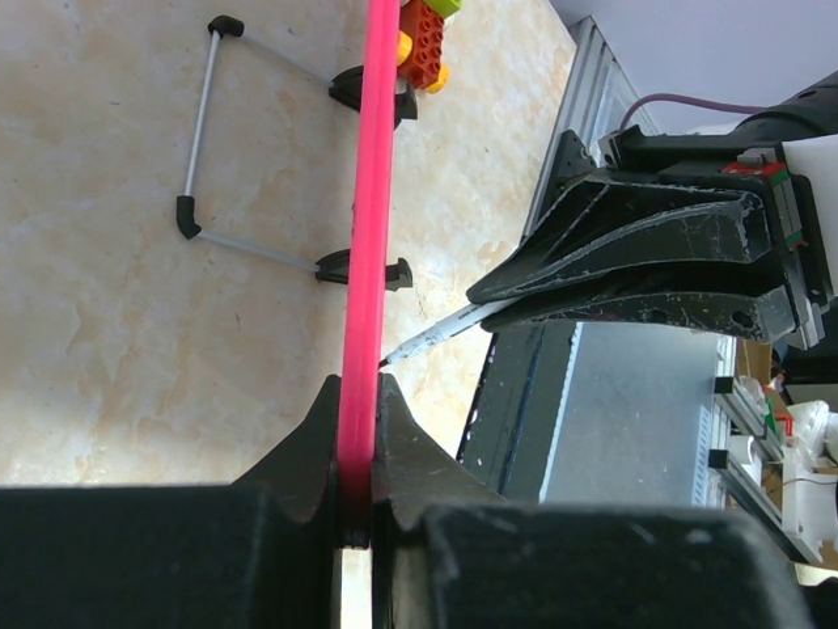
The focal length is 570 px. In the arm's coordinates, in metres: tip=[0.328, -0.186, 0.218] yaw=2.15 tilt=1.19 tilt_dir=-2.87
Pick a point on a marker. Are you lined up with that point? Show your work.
Marker: at (474, 313)
Where the gripper would land if it went straight down: (129, 412)
Offset right in the picture ~ 0.115 m
Offset up in the picture ~ 0.046 m
Picture right, in the arm's axes = (cos(yaw), sin(yaw)) = (cos(2.15), sin(2.15)) = (-0.547, 0.837)
Picture up, in the arm's axes = (-sin(yaw), cos(yaw)) = (-0.837, -0.547)
Move = offset right * picture right + offset up * picture up = 0.115 * (-0.547, 0.837) + 0.046 * (-0.837, -0.547) = (-0.101, 0.071) m
Target = tip + move = (0.328, -0.186) + (-0.101, 0.071) = (0.227, -0.115) m
Length of the move = sqrt((-0.101)**2 + 0.071**2) = 0.123 m
Lined up (within 0.02 m)? 0.123 >= 0.02, so no
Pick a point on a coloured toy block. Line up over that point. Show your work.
Coloured toy block: at (420, 32)
Where the gripper would land if it went straight down: (129, 412)
Offset right in the picture ~ 0.199 m
Offset up in the picture ~ 0.318 m
Picture right, in the arm's axes = (cos(yaw), sin(yaw)) = (cos(2.15), sin(2.15)) = (-0.547, 0.837)
Picture up, in the arm's axes = (-sin(yaw), cos(yaw)) = (-0.837, -0.547)
Move = offset right * picture right + offset up * picture up = 0.199 * (-0.547, 0.837) + 0.318 * (-0.837, -0.547) = (-0.375, -0.007) m
Target = tip + move = (0.328, -0.186) + (-0.375, -0.007) = (-0.047, -0.193) m
Length of the move = sqrt((-0.375)**2 + (-0.007)**2) = 0.375 m
Lined up before moving (within 0.02 m)? 0.375 >= 0.02, so no
